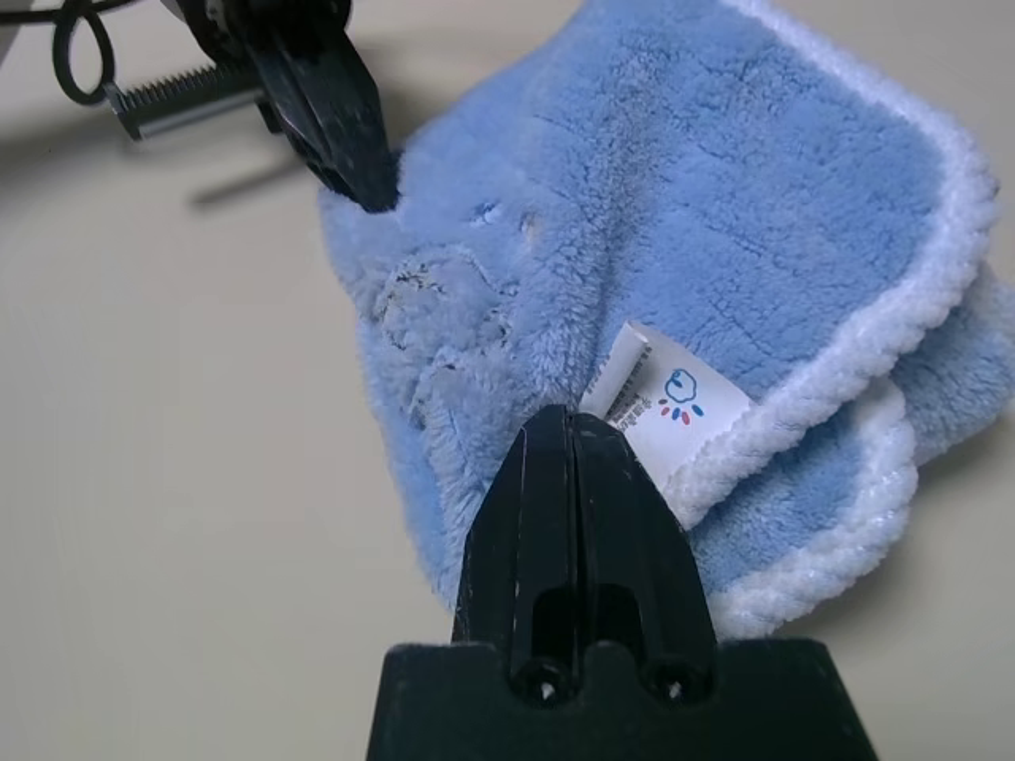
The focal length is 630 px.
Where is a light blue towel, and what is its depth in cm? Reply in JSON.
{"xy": [689, 170], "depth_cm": 14.7}
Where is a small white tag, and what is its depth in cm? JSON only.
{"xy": [654, 389], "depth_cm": 13.1}
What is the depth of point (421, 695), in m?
0.060
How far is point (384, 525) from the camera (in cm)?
13.7
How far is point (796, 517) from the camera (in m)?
0.120
